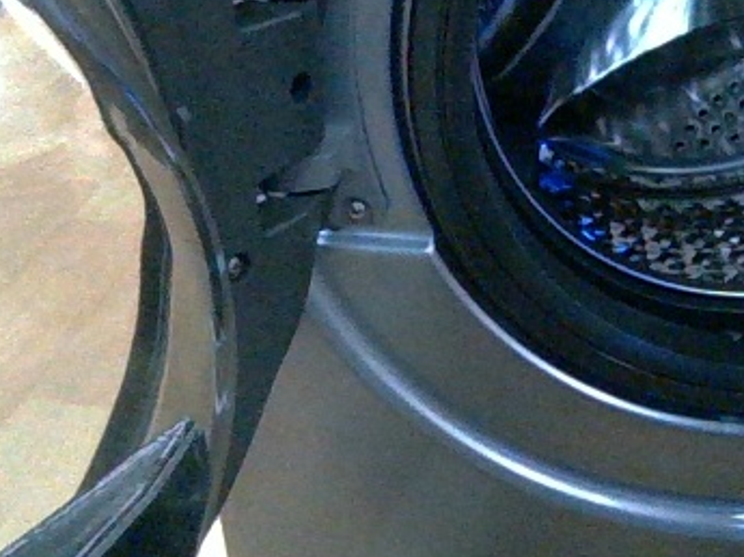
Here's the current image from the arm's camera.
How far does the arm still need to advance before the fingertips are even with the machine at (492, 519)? about 29.3cm
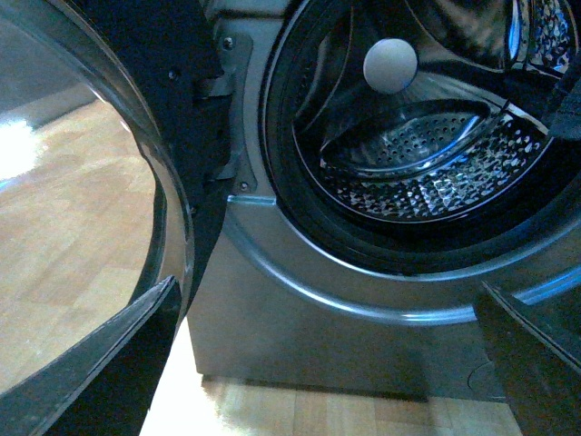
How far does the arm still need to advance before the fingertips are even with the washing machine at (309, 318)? about 29.3cm
